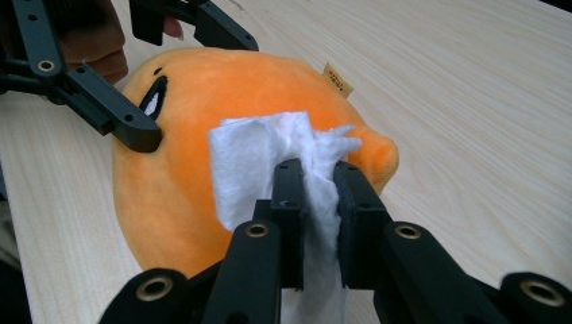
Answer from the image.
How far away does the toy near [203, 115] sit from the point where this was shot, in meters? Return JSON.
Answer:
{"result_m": 0.114}
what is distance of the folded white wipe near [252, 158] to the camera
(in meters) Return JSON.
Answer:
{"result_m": 0.093}
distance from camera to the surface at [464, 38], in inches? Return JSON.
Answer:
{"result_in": 12.7}
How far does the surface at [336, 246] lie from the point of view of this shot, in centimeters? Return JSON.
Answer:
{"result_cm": 8.4}
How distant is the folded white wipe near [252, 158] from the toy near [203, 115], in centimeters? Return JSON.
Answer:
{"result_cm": 3.5}
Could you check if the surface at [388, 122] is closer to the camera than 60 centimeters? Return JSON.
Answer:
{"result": true}
